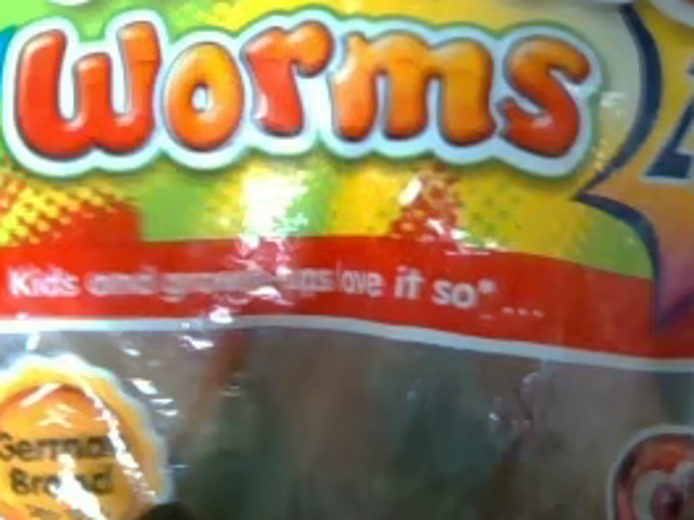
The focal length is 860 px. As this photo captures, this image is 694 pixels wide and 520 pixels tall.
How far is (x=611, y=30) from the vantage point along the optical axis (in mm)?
92

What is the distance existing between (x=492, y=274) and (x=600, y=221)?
1.3 cm

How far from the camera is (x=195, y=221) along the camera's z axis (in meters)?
0.09

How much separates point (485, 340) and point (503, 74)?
29 mm

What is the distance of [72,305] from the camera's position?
9.4cm

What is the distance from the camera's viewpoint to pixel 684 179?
9.1 centimetres

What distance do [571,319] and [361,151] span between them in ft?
0.09

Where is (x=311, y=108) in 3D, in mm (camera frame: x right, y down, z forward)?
(-4, -16, 93)

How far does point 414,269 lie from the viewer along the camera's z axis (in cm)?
9.0

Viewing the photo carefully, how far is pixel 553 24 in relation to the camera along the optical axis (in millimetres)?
92

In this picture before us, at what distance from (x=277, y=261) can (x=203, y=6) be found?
0.097 feet

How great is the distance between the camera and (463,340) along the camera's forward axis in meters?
0.09

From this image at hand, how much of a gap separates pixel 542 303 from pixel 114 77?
0.05 metres

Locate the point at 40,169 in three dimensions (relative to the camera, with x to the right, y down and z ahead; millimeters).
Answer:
(-32, -10, 95)

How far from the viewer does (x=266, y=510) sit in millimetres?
91

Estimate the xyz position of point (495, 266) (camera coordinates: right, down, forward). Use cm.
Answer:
(1.6, 0.1, 8.9)

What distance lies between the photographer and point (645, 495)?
0.09 meters
